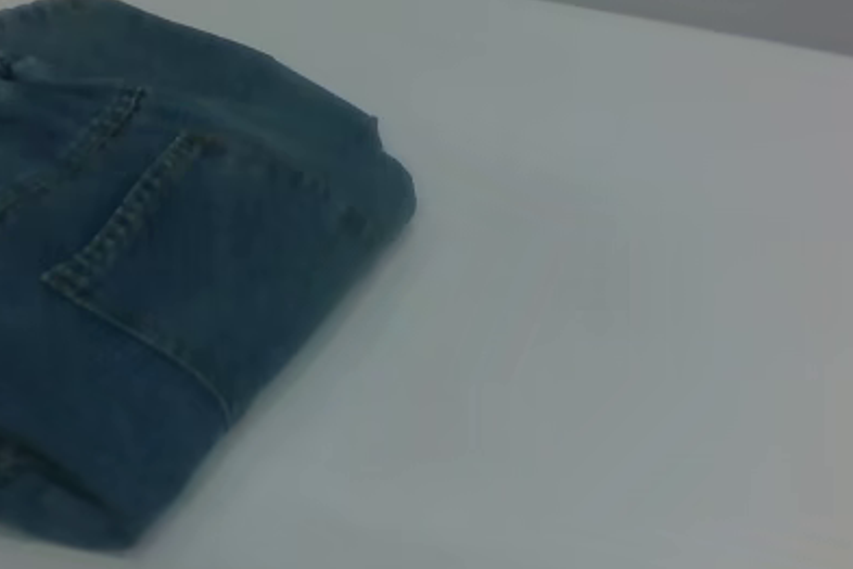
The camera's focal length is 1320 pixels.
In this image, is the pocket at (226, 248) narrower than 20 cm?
Yep.
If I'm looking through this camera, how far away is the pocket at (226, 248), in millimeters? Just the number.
565
